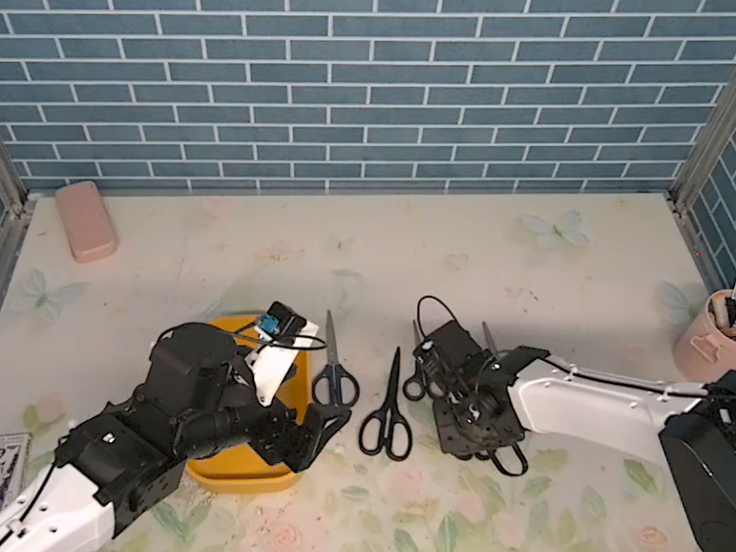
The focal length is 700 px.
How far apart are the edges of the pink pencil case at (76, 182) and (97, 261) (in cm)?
17.1
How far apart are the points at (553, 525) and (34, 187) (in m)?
0.995
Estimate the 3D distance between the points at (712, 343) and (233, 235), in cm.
72.8
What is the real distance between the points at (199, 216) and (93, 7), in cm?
37.5
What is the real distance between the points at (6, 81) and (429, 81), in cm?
65.6
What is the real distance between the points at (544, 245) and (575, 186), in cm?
16.6
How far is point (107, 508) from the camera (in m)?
0.523
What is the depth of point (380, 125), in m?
1.159
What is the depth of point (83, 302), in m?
1.091
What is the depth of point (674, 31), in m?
1.030
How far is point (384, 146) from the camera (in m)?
1.191
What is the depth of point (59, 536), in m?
0.497
